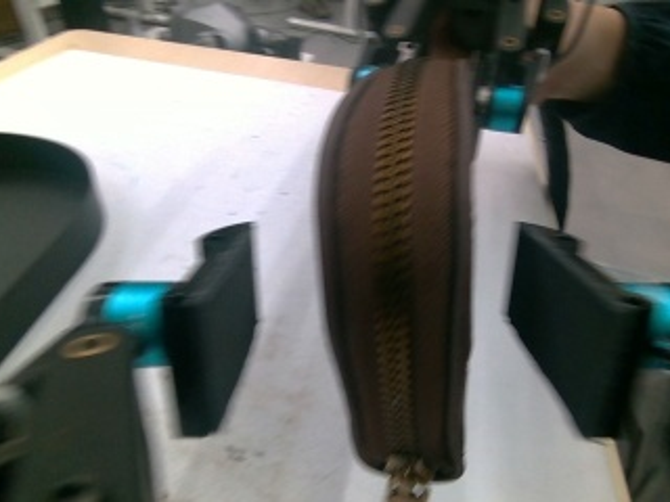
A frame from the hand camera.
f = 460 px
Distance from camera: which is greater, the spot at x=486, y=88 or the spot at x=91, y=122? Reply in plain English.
The farther one is the spot at x=91, y=122.
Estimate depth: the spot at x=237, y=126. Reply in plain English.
Around 40 centimeters.
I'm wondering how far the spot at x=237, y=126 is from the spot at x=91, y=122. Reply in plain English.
Somewhere around 12 centimeters.
